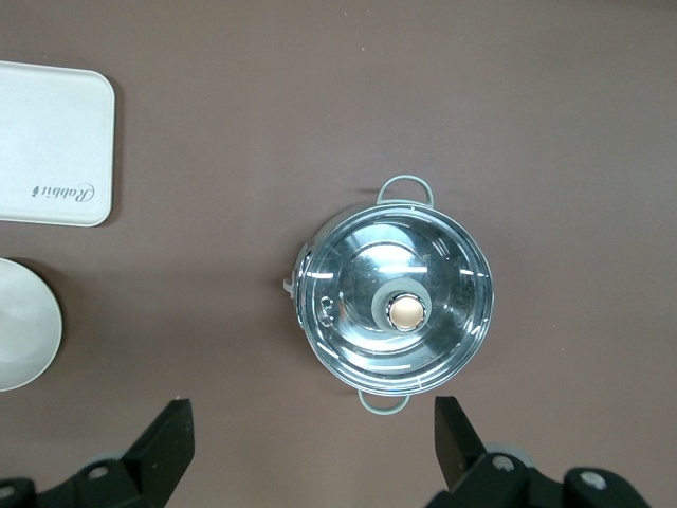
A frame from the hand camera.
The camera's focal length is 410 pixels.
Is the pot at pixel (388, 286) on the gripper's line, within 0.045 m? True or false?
False.
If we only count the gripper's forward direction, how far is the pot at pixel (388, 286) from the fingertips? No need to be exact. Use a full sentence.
For the fingertips to be even with the pot at pixel (388, 286), the arm must advance 31 cm.
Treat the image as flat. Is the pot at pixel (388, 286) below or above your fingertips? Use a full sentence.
In the image, the pot at pixel (388, 286) is above the fingertips.
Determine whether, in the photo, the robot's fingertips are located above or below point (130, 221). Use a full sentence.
The robot's fingertips appear below point (130, 221) in the photo.
